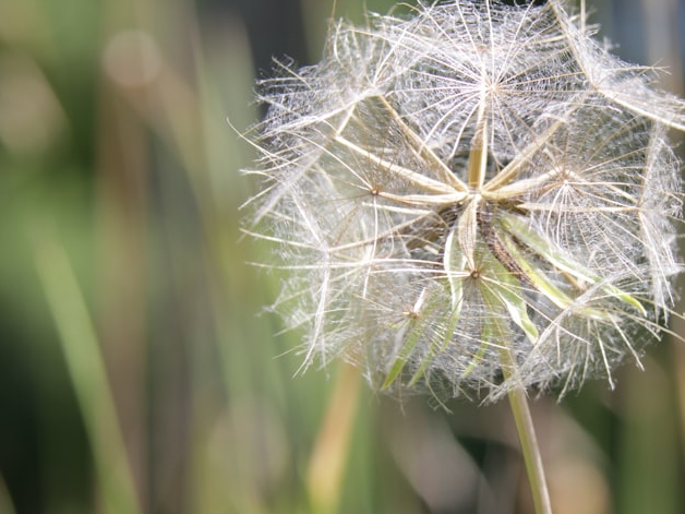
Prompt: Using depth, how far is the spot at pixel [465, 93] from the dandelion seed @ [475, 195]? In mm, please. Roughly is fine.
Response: 29 mm

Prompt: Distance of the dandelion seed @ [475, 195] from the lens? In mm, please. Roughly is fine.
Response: 237 mm

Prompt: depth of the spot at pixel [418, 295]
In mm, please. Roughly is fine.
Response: 236 mm

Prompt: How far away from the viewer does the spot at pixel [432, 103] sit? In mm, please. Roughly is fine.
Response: 261 mm

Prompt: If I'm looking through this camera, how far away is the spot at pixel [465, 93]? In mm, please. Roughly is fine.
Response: 261 mm

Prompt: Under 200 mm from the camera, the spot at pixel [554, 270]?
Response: no

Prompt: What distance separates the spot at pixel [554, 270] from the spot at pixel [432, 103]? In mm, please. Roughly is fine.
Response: 41 mm

